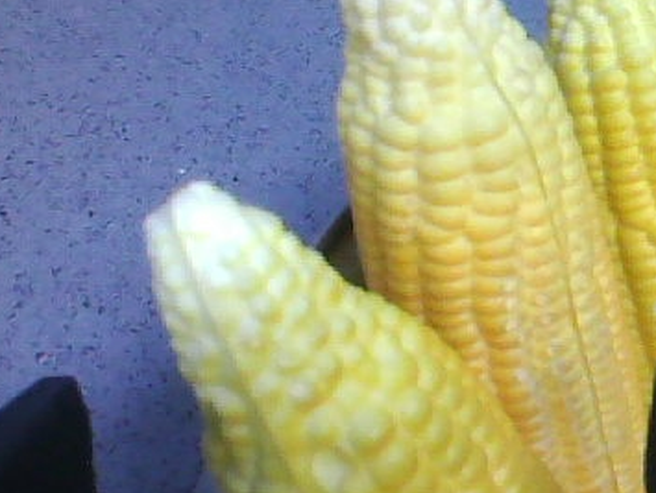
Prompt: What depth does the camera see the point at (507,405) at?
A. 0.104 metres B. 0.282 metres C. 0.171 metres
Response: C

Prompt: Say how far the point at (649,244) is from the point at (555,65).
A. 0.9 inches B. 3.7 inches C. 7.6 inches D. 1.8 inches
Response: D

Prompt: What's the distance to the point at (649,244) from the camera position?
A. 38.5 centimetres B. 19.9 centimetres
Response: B

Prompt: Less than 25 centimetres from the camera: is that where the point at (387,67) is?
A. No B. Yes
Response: B

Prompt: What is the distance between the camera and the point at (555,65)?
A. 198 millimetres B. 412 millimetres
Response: A

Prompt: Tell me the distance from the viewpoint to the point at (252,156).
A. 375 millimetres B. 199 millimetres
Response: A

